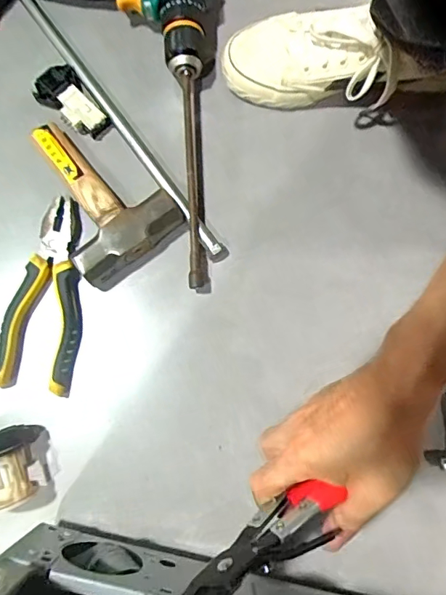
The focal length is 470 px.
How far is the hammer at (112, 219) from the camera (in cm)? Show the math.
Edge pixels: (41, 125), (142, 266)
Real size parallel to the image plane: about 17.4 cm
Apparent size = sqrt((142 - 41)^2 + (266 - 125)^2) = 173 px
Distance from the camera = focal length * real size / apparent size = 470 * 17.4 / 173 = 47.3 cm
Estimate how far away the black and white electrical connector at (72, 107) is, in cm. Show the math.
Edge pixels: (44, 71), (99, 140)
Real size parallel to the image plane: about 9.3 cm
Apparent size = sqrt((99 - 44)^2 + (140 - 71)^2) = 88 px
Distance from the camera = focal length * real size / apparent size = 470 * 9.3 / 88 = 49.7 cm
